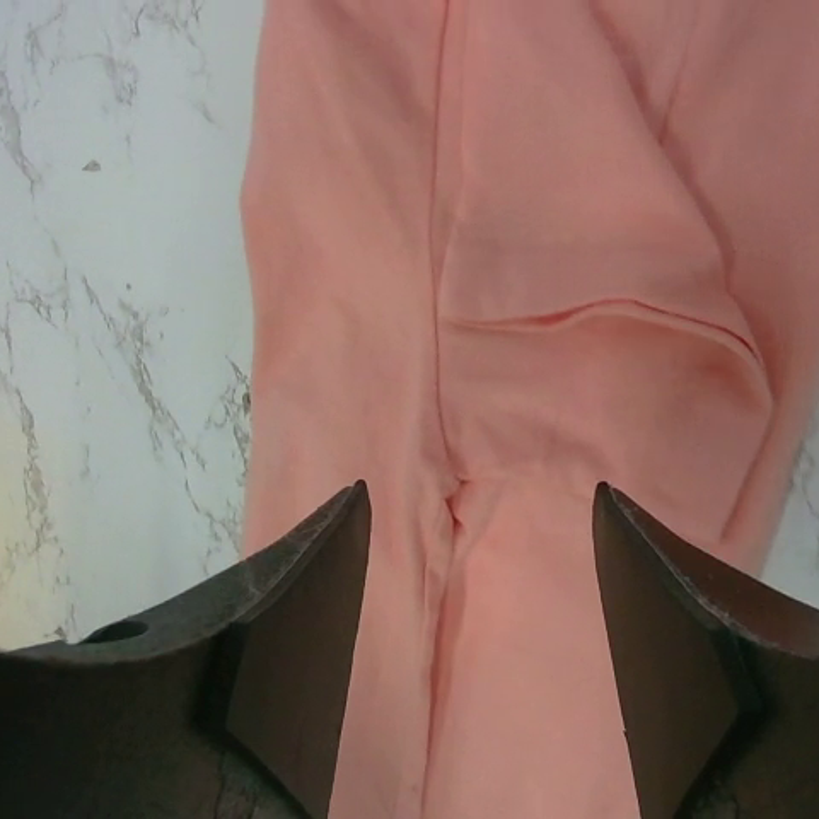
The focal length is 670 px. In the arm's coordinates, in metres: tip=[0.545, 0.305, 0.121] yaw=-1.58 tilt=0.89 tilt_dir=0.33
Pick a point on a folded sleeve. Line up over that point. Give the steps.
Folded sleeve: pixel (594, 376)
Going straight down, the gripper lands at: (586, 457)
Offset right in the picture ≈ 0.004 m
Offset up in the picture ≈ 0.029 m
Picture right, in the arm's axes = (cos(yaw), sin(yaw)) = (cos(-1.58), sin(-1.58)) = (-0.009, -1.000)
Picture up, in the arm's axes = (-sin(yaw), cos(yaw)) = (1.000, -0.009)
Move = offset right × picture right + offset up × picture up = 0.004 × (-0.009, -1.000) + 0.029 × (1.000, -0.009) = (0.029, -0.004) m
Target = tip + move = (0.545, 0.305) + (0.029, -0.004) = (0.574, 0.301) m
Distance to move = √(0.029² + (-0.004)²) = 0.029 m
Already lined up (within 0.02 m)? 0.029 ≥ 0.02, so no
